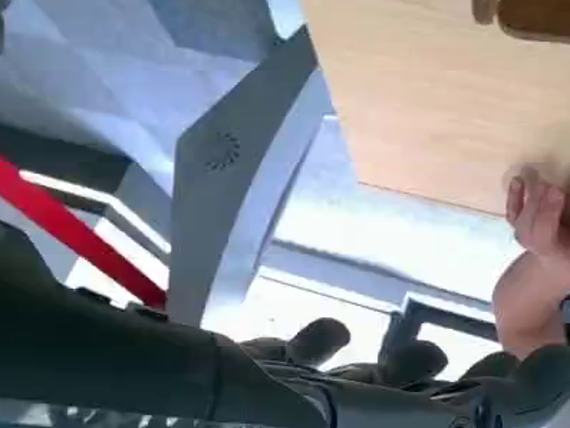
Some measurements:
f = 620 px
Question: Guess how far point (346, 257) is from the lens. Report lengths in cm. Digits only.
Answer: 344.7

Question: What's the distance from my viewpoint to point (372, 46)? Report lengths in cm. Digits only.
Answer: 44.6

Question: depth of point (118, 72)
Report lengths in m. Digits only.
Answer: 2.550

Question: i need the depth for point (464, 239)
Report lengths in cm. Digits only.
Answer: 254.2

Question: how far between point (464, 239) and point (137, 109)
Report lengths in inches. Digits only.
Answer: 58.8

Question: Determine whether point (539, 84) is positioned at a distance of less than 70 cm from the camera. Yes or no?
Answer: yes

